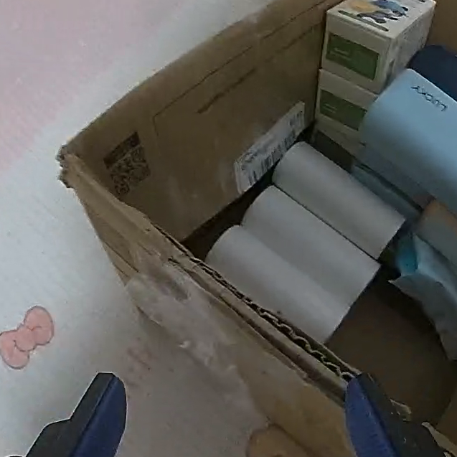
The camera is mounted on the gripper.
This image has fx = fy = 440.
What's the 3D distance the white paper roll @ column 308, row 178 to the cardboard box @ column 377, row 29?
Options: 51 mm | 116 mm | 174 mm | 77 mm
-> 116 mm
Tell me how long the white paper roll @ column 308, row 178 is, end to end.
Options: 95 mm | 13 mm | 26 mm | 50 mm
-> 95 mm
Depth reading at the cardboard box @ column 377, row 29?
Options: 67 mm | 234 mm | 125 mm
-> 234 mm
